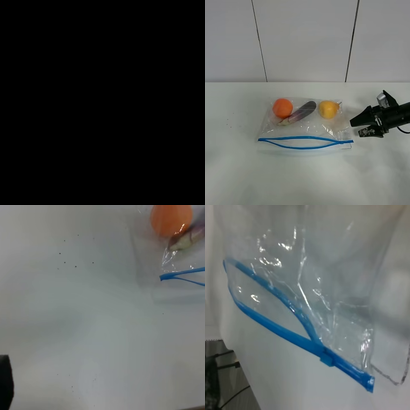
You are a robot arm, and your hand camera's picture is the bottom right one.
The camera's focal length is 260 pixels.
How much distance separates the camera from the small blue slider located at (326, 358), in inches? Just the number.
7.5
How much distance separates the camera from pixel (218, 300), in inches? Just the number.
26.0
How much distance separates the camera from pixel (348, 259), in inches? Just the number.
9.1
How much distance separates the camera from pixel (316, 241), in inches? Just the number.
10.9
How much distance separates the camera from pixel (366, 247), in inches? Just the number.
8.4
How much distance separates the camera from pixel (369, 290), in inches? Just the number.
8.2
